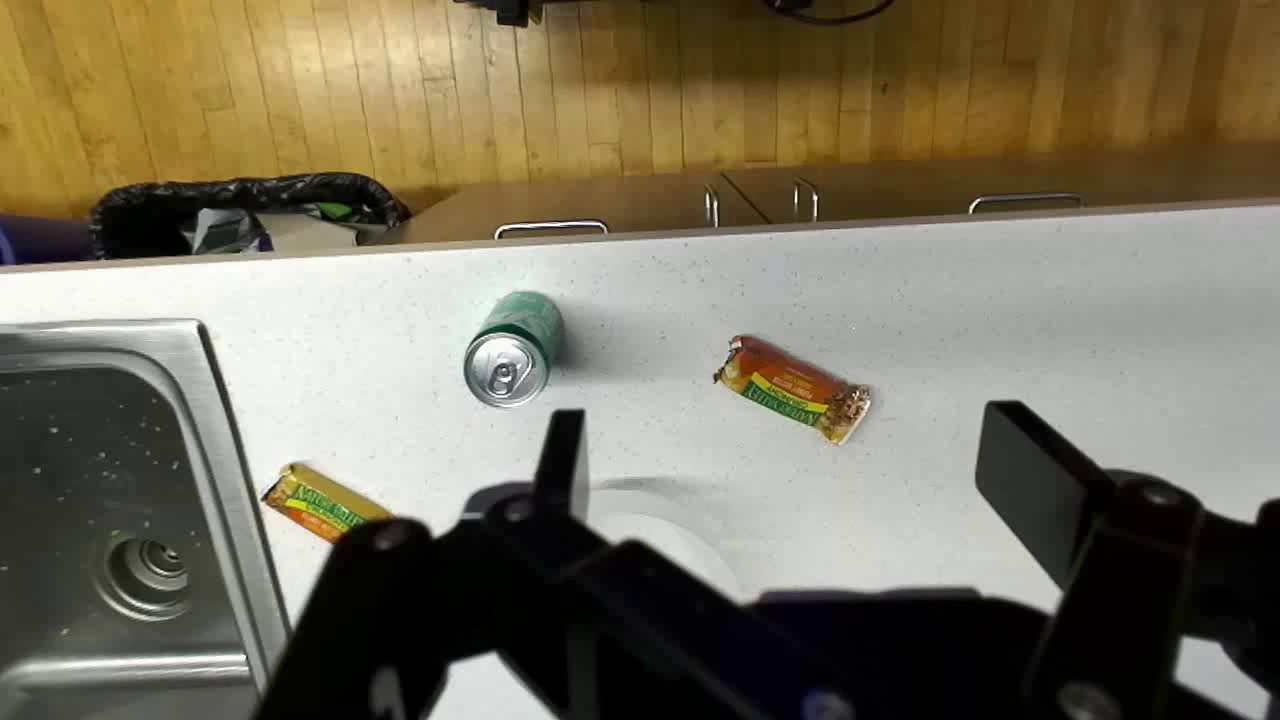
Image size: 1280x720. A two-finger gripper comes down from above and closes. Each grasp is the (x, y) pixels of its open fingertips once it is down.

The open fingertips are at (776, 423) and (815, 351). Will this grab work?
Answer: Yes

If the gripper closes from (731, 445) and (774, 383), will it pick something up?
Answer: No

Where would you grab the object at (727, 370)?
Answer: [[769, 417], [812, 352]]

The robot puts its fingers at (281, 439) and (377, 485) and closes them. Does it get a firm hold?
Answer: No

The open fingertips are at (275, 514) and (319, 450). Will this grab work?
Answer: Yes

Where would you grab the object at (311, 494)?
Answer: [[269, 472], [349, 519]]

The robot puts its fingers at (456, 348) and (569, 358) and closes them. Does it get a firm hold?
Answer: Yes

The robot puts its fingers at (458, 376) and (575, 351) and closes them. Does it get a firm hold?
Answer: Yes

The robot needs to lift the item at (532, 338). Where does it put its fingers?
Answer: [[462, 329], [563, 376]]

